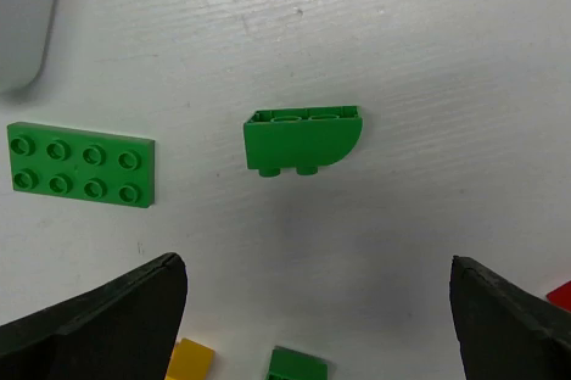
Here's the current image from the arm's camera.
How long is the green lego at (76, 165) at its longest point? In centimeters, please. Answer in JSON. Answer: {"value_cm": 6.8}
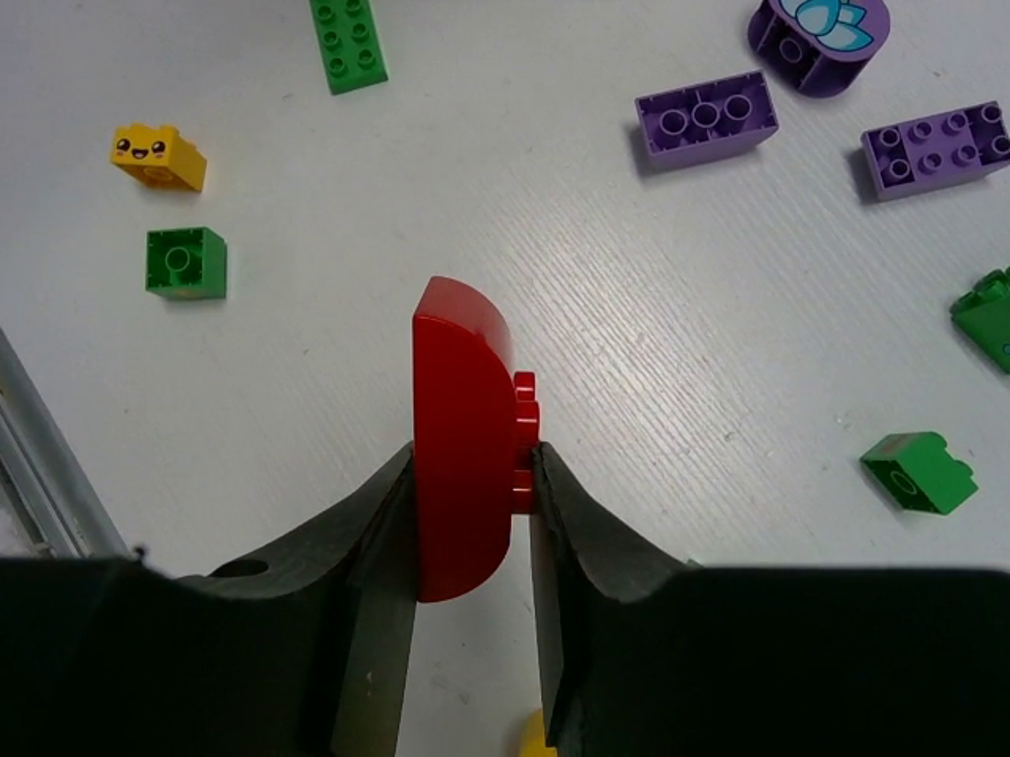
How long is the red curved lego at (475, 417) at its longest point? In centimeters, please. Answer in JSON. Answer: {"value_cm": 6.2}
